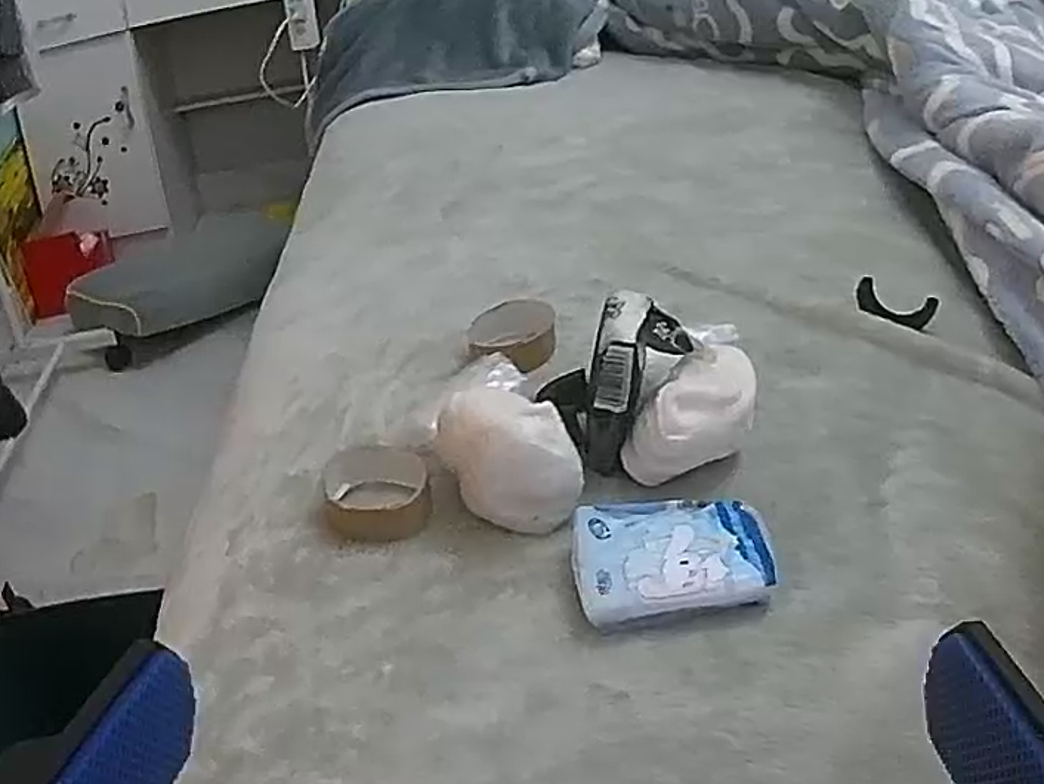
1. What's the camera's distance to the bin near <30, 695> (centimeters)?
58.3
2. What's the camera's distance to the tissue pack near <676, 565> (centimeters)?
33.6
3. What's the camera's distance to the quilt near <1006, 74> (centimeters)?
74.1
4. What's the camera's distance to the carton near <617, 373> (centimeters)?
39.1
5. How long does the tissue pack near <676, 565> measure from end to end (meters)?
0.078
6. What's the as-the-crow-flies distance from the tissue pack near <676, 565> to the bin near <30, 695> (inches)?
21.4
